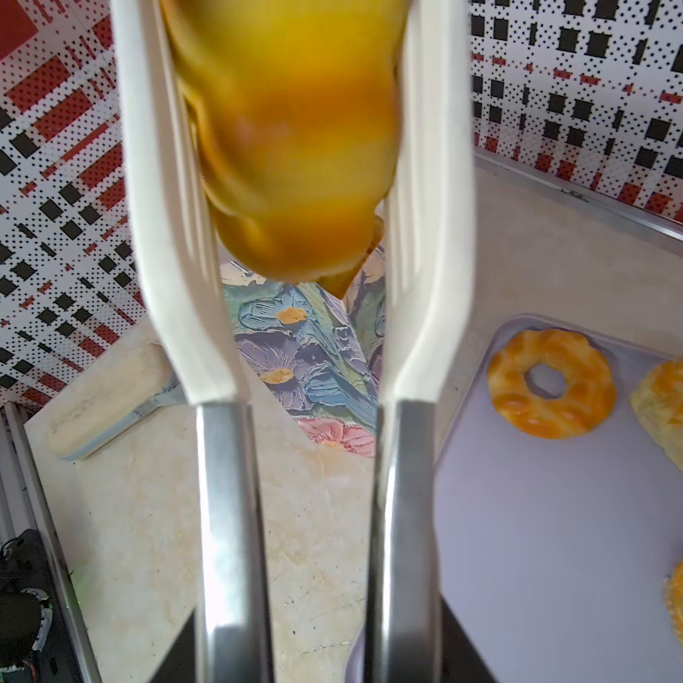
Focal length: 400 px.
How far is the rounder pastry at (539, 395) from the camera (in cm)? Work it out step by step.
True size ≈ 10.1 cm
Edges: (511, 423), (592, 346)
Apparent size = √((592 - 511)² + (423 - 346)²) = 112 px
Distance = focal length · true size / apparent size = 400 · 10.1 / 112 = 36.1 cm
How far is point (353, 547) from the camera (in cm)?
38.1
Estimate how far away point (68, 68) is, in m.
0.455
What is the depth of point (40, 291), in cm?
56.4
